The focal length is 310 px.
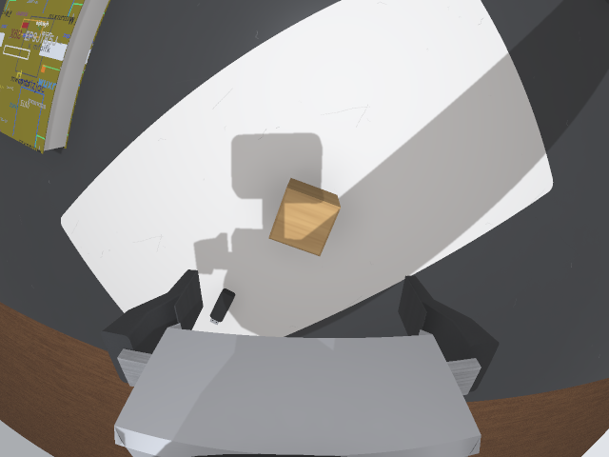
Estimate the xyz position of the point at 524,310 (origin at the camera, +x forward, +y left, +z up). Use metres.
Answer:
(0.265, -0.241, -0.090)

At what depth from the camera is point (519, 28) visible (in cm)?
17.4

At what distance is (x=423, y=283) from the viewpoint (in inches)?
10.07

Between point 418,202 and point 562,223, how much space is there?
0.170 m

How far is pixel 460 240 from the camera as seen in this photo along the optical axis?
0.240 m

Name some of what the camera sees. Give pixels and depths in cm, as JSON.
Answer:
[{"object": "book", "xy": [44, 67], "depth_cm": 16.6}, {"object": "plug", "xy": [222, 306], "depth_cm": 26.1}, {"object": "cube", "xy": [305, 217], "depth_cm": 19.9}]

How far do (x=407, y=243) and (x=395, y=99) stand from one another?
0.115 m

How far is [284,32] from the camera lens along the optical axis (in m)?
0.191

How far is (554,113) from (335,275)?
25.1 cm

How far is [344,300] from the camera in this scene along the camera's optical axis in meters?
0.264

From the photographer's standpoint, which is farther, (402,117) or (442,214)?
(442,214)

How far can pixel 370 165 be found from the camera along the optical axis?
22.3 centimetres

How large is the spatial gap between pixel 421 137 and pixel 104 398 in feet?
8.085

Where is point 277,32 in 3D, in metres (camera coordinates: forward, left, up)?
(0.191, 0.020, 0.143)

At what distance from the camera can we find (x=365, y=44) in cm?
19.2

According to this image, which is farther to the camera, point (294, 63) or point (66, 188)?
point (66, 188)

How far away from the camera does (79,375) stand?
1575mm
